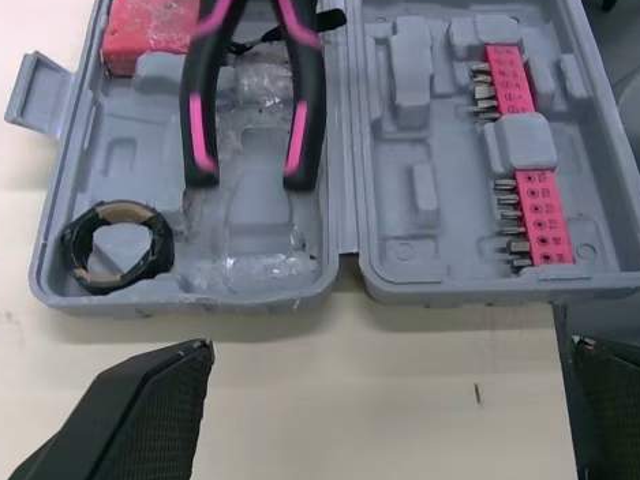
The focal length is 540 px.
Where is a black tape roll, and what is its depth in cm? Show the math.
Position in the image: (157, 259)
Endpoints: (65, 263), (167, 225)
Size in the image = sqrt((167 - 65)^2 + (263 - 225)^2) = 109 px
Real size: about 4.3 cm
Depth = focal length * real size / size in the image = 540 * 4.3 / 109 = 21.3 cm
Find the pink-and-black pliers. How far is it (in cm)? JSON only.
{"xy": [209, 38], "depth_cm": 22.3}
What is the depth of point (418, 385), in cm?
20.2
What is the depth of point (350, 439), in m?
0.195
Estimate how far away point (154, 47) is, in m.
0.260
